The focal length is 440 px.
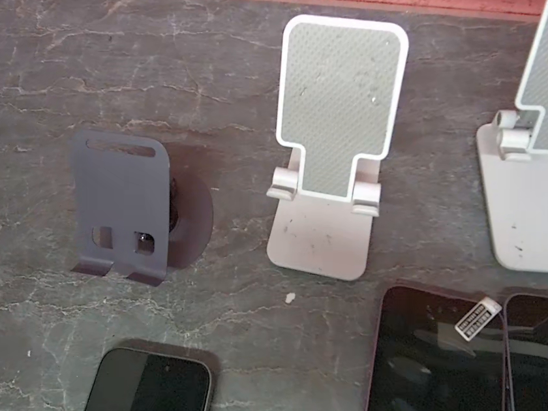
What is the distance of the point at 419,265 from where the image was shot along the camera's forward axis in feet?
0.959

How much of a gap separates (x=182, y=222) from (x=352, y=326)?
13.7 cm

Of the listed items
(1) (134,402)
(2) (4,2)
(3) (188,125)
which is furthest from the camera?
(2) (4,2)

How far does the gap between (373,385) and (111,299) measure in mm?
175

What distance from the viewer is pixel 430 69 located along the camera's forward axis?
1.249ft

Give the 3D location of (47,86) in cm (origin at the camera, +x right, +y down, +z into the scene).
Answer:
(-20.8, -10.1, 39.9)

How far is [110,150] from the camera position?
250 millimetres

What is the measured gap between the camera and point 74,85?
39.7 centimetres

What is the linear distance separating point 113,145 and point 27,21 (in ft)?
0.952

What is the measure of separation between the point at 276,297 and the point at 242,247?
4.2 centimetres

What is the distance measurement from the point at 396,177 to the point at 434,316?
0.342ft

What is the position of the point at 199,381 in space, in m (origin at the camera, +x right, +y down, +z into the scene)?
(-0.044, 0.096, 0.252)

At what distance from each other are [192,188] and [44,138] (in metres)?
0.141

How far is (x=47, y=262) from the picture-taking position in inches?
12.14

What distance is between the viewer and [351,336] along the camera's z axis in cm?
27.1

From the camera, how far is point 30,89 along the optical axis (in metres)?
0.398

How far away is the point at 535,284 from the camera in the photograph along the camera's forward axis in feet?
0.922

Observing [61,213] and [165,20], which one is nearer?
[61,213]

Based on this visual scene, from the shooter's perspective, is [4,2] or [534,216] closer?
[534,216]

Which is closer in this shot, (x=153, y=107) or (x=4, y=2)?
(x=153, y=107)

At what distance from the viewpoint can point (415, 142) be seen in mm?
343

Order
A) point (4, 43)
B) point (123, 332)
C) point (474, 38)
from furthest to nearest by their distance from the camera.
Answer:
point (4, 43) > point (474, 38) > point (123, 332)

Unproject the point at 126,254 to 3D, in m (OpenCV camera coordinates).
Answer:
(-0.093, 0.029, 0.271)
